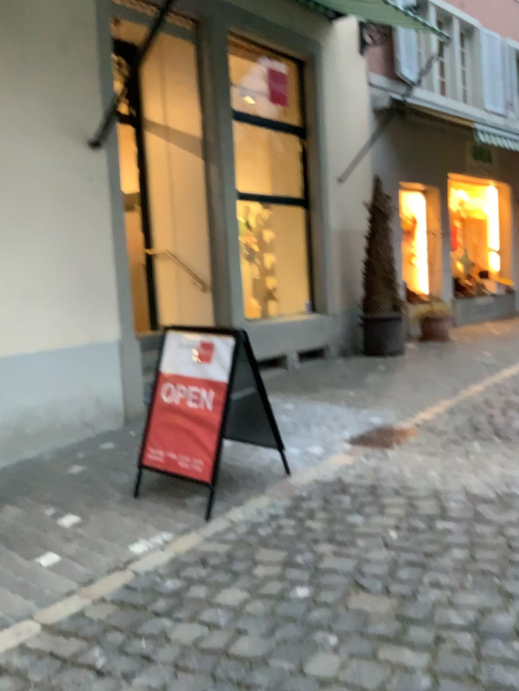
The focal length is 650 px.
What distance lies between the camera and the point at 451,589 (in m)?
2.52

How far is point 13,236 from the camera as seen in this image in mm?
4683

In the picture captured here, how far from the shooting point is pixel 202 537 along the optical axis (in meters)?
3.35

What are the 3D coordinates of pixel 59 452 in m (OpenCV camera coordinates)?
(-1.42, 0.76, 4.69)

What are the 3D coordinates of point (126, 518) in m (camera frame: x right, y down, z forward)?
(-0.73, 0.96, 3.64)

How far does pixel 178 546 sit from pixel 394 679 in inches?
58.1

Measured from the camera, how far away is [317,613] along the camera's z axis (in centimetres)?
248

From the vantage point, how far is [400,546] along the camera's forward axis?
2962 mm

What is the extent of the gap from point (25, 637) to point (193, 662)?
0.75m

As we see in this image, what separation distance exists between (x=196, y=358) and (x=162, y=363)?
27 centimetres

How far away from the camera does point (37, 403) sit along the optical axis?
4826 mm

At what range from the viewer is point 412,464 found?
13.5 feet

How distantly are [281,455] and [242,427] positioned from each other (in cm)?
38

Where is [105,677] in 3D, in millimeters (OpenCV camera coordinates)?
(-528, 1136, 2280)

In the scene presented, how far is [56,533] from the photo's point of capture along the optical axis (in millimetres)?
3499

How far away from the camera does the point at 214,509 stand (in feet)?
12.2

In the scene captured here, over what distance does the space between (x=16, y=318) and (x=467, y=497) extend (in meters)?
3.29

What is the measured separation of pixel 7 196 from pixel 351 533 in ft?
10.9
